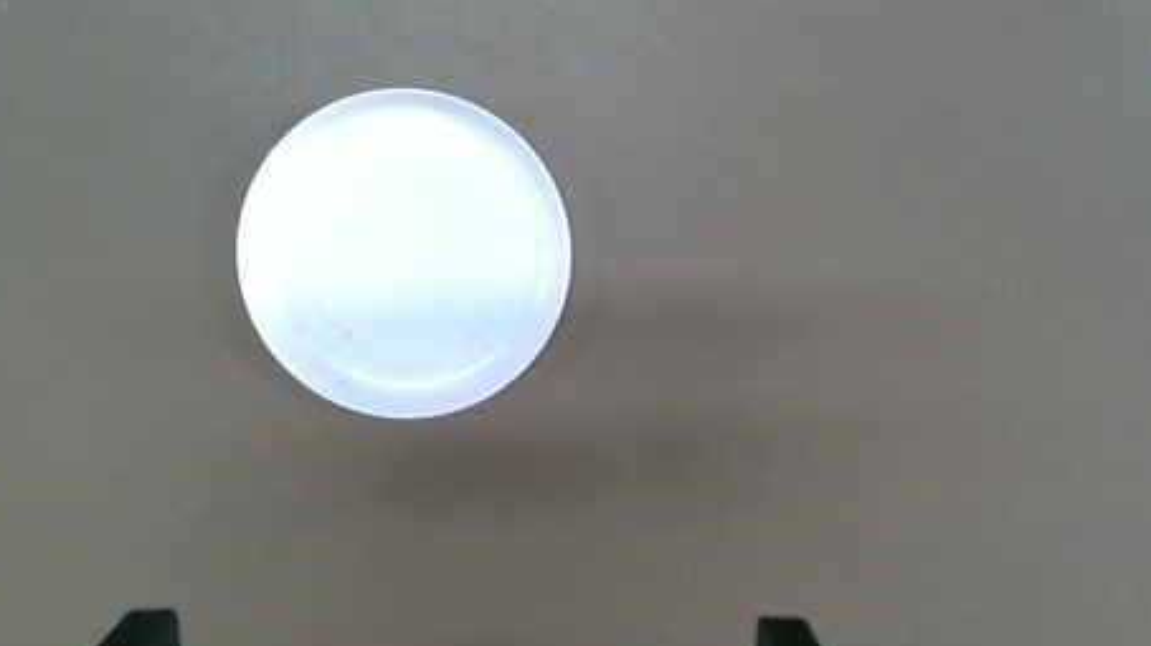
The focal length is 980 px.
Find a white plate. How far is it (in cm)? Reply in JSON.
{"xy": [406, 254], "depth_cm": 56.0}
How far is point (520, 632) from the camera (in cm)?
59.9
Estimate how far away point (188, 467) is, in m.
0.576
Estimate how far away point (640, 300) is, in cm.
57.5
